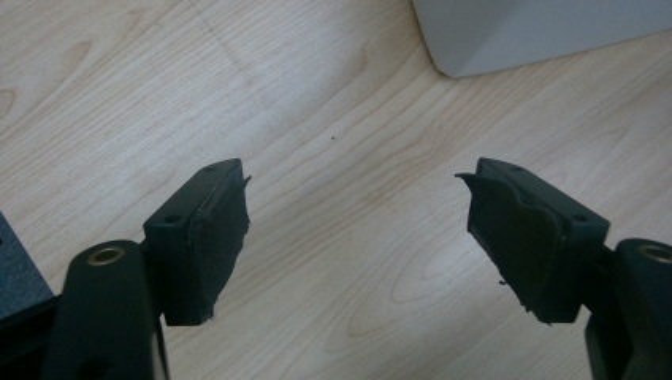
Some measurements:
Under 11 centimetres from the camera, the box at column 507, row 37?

No.

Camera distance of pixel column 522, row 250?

8.4 centimetres.

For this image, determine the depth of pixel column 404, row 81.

21.0 centimetres.

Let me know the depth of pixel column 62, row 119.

19.8 centimetres.

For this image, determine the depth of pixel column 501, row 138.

20.9 centimetres.

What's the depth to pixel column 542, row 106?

21.2 centimetres.

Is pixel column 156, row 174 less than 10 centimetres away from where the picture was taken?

No.

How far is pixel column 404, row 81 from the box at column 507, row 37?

6.4 centimetres.

